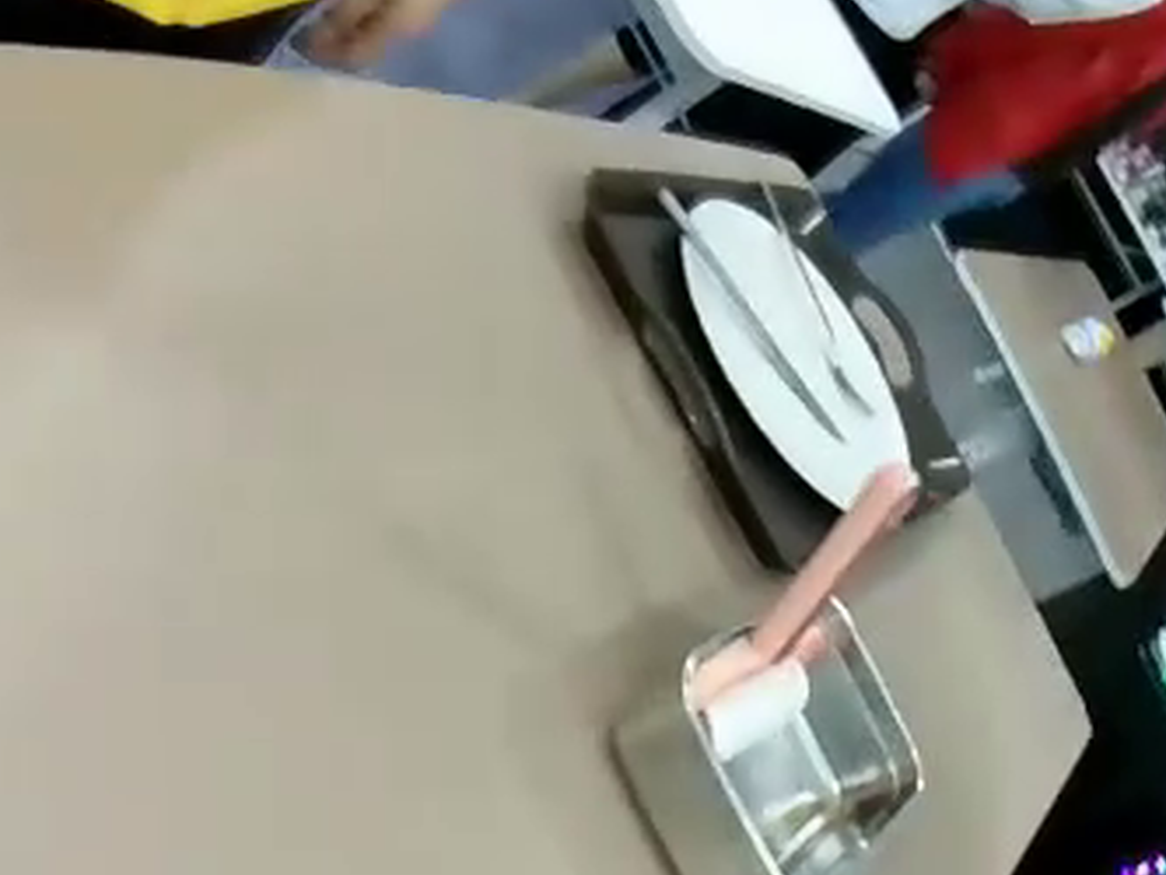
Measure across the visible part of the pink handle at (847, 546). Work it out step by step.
Physical size ≈ 11.1 cm
Opposite edges: (759, 661), (909, 467)
Size in the image = √((909 − 759)² + (661 − 467)²) = 245 px
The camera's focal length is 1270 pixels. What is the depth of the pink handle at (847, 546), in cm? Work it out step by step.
Depth = focal length × physical size / size in the image = 1270 × 11.1 / 245 = 57.5 cm
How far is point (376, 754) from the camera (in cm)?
45.3
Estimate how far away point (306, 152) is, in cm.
55.7
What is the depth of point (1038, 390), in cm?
198.4
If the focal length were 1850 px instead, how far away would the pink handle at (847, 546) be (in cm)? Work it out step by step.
Depth = focal length × physical size / size in the image = 1850 × 11.1 / 245 = 83.8 cm
